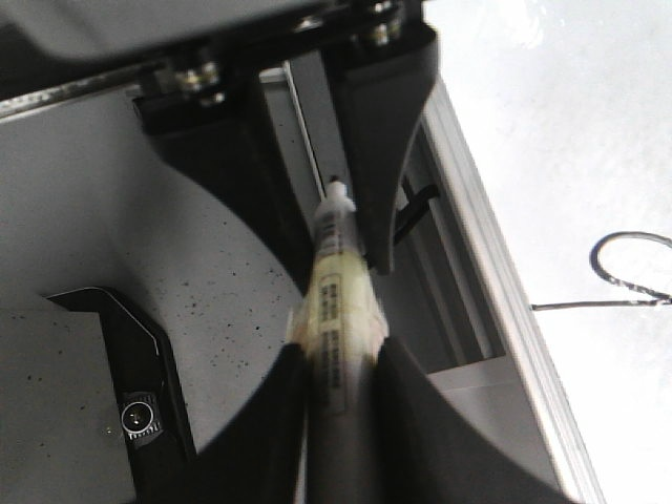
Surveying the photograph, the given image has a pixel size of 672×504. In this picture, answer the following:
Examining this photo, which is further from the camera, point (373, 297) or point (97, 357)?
point (97, 357)

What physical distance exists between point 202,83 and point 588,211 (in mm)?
251

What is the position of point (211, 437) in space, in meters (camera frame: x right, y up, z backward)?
(-0.245, -0.374, -0.986)

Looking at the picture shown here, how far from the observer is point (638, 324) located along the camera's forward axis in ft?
0.89

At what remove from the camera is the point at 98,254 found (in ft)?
3.45

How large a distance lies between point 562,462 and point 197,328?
86.5 centimetres

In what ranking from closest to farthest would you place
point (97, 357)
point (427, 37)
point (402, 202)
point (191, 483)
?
point (191, 483) < point (427, 37) < point (402, 202) < point (97, 357)

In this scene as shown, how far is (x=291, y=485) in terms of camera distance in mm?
80

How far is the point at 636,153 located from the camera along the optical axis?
0.28m

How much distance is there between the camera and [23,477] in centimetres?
53.3

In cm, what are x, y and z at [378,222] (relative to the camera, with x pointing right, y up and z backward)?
(1.1, 0.5, -14.1)

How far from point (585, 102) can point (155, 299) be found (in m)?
0.93

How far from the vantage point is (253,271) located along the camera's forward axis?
1.11 metres

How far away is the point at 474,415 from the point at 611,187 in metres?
0.26

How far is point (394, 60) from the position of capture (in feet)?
0.34

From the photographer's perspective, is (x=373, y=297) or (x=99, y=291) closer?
(x=373, y=297)

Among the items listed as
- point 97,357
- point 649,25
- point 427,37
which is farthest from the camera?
point 97,357

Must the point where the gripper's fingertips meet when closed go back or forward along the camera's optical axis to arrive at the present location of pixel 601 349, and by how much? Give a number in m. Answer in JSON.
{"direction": "forward", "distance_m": 0.164}

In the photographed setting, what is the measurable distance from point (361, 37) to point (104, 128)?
1.18m

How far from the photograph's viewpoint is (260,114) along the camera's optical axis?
11.7cm

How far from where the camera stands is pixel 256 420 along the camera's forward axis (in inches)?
3.19

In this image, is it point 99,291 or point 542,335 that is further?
point 99,291

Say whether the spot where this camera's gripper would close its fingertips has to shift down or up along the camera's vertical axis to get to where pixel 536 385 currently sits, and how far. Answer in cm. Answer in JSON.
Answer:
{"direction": "down", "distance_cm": 5.2}

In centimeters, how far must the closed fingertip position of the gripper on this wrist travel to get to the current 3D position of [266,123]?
6.2

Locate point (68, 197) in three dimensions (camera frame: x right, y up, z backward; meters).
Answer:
(-0.564, 0.089, -1.078)

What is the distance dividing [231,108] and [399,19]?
3.8 cm

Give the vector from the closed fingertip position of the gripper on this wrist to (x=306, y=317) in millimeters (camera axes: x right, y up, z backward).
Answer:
(-9, 13, -7)
